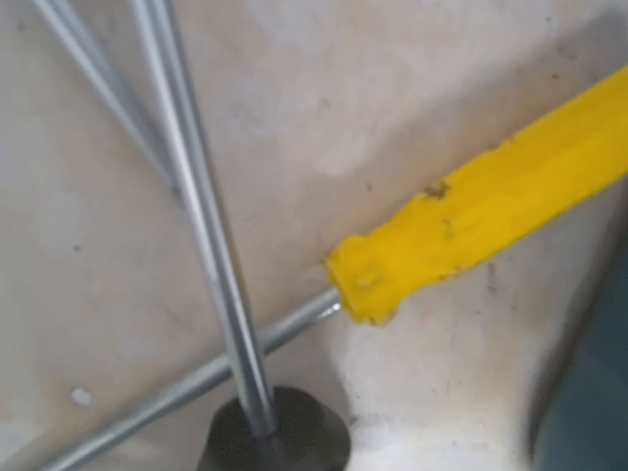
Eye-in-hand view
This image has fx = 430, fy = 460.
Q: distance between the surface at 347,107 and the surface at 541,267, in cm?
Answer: 6.0 cm
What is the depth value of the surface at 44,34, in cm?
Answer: Somewhere near 5.8 cm.
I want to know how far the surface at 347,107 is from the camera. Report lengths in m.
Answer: Depth: 0.076 m.
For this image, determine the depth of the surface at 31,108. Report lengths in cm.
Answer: The camera is 6.1 cm from the surface at 31,108.
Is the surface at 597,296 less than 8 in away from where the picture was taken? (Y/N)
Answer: Y
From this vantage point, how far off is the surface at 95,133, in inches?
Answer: The depth is 2.5 in.
